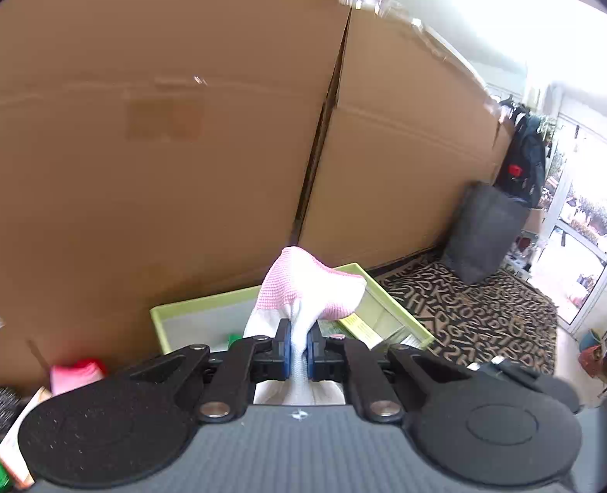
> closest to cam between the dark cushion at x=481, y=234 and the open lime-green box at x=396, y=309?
the open lime-green box
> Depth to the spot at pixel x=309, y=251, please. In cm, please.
37.2 centimetres
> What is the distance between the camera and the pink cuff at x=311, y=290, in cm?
15.5 centimetres
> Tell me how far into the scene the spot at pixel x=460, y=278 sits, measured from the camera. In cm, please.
64.9 centimetres
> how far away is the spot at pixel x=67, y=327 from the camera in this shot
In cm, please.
18.7 centimetres
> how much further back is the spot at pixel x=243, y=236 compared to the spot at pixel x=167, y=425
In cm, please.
24.2 centimetres
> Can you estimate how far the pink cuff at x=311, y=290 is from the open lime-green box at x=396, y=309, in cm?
22.9 centimetres
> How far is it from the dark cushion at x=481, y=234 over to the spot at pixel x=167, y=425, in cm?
73.7 centimetres
